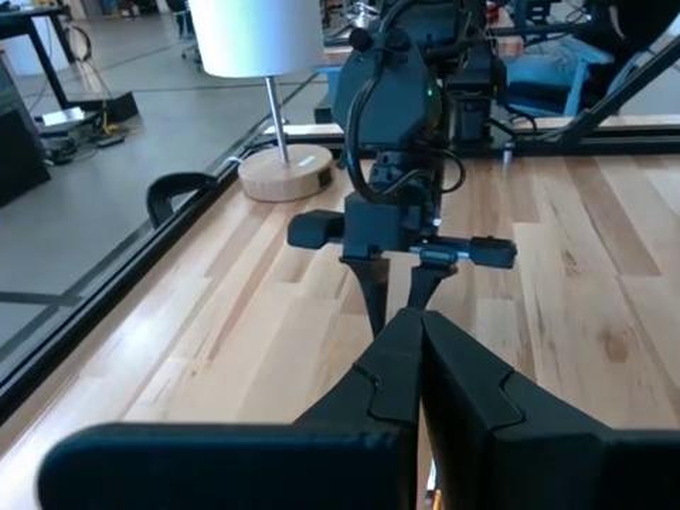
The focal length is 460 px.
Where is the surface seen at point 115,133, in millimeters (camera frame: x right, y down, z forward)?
(-1935, -1050, 4126)

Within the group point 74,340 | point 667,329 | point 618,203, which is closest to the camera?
point 667,329

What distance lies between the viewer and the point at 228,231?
23.55 inches

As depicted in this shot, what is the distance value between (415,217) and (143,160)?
3.570 meters

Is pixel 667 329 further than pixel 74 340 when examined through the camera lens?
No

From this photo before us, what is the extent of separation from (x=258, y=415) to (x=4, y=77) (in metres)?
4.090

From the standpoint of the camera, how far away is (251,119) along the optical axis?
4.041m

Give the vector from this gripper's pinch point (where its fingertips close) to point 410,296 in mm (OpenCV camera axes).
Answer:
(38, 14, 258)

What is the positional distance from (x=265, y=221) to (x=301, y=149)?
16.9 cm

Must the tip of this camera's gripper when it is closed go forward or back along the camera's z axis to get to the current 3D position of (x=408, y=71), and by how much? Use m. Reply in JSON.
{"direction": "forward", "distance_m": 0.172}

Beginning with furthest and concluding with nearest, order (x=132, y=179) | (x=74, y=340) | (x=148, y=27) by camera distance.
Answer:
1. (x=148, y=27)
2. (x=132, y=179)
3. (x=74, y=340)

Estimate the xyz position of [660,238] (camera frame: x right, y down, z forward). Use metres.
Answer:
(0.343, -0.018, 0.462)

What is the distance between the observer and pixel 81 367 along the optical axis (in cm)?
42.1

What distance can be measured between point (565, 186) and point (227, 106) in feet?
14.193

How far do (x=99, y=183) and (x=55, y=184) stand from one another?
355 mm

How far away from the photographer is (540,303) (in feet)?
1.327

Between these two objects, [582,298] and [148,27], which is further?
[148,27]

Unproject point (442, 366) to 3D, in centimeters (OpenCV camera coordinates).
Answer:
(1.8, 1.9, 7.8)

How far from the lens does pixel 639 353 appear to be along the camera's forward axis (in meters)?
0.340

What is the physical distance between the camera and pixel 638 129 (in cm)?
66.5

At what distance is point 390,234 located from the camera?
31.2 cm

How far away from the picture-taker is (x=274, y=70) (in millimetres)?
557

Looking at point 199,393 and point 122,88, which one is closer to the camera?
point 199,393

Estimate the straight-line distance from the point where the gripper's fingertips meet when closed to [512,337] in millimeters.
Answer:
299

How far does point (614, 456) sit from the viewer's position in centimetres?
3.3

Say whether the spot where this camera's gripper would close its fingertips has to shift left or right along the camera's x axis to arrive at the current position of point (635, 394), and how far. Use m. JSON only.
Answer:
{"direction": "right", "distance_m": 0.193}

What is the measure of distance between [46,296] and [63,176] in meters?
1.644
